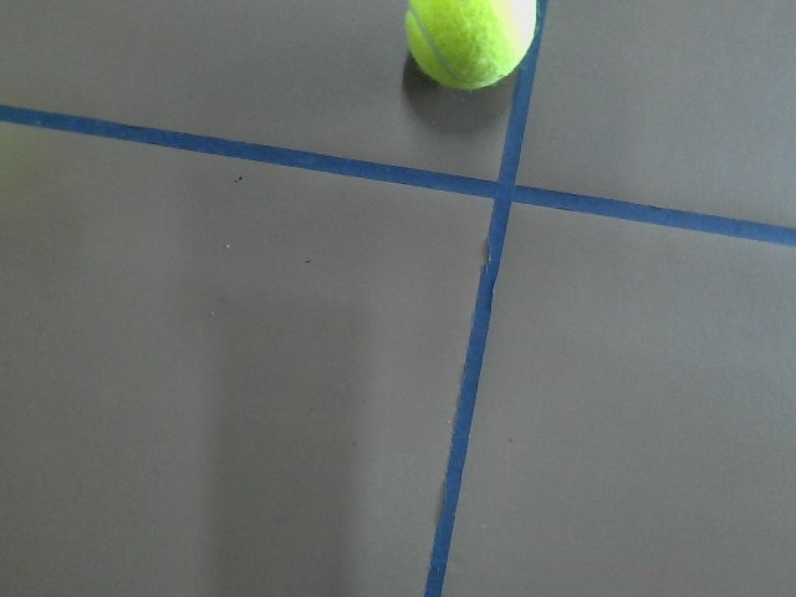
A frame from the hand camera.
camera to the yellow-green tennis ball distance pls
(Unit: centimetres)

approx. 28.3 cm

